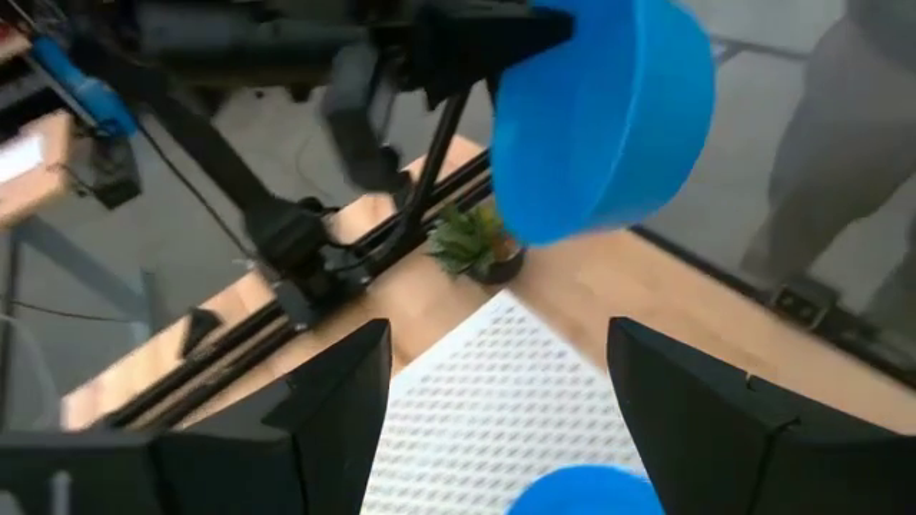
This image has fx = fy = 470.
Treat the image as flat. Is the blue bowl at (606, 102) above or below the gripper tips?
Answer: In the image, the blue bowl at (606, 102) is above the gripper tips.
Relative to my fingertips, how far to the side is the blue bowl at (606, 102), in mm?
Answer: Looks like 58 mm to the right.
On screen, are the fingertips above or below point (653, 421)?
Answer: The fingertips appear above point (653, 421) in the picture.
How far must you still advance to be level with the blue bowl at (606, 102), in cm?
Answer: It's 13.7 cm.
